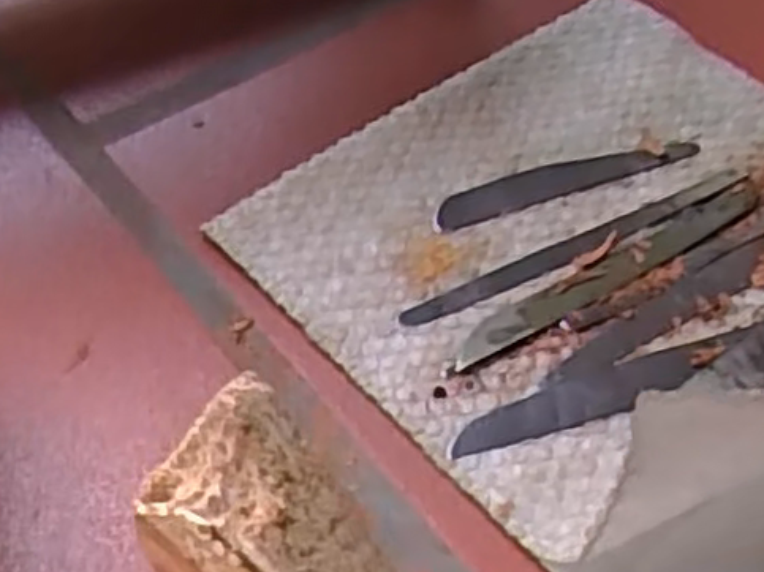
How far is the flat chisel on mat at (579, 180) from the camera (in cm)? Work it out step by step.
Endpoints: (434, 221), (692, 142)
Real span ~ 12.9 cm
Apparent span = sqrt((692 - 434)**2 + (221 - 142)**2) = 270 px
Focal length ~ 1100 px
Depth = focal length * real span / apparent span = 1100 * 12.9 / 270 = 52.6 cm
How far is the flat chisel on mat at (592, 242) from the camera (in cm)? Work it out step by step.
Endpoints: (401, 324), (740, 176)
Real span ~ 16.8 cm
Apparent span = sqrt((740 - 401)**2 + (324 - 176)**2) = 370 px
Depth = focal length * real span / apparent span = 1100 * 16.8 / 370 = 49.9 cm
